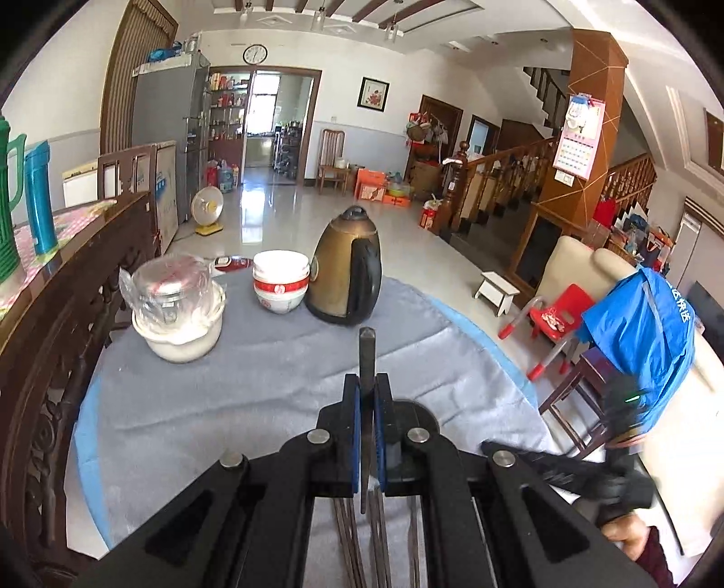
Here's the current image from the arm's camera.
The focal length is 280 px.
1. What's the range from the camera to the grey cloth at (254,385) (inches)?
Estimated at 16.4 in.
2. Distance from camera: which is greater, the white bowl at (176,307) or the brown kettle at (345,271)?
The brown kettle.
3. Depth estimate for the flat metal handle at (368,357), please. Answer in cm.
It's about 11.2 cm away.
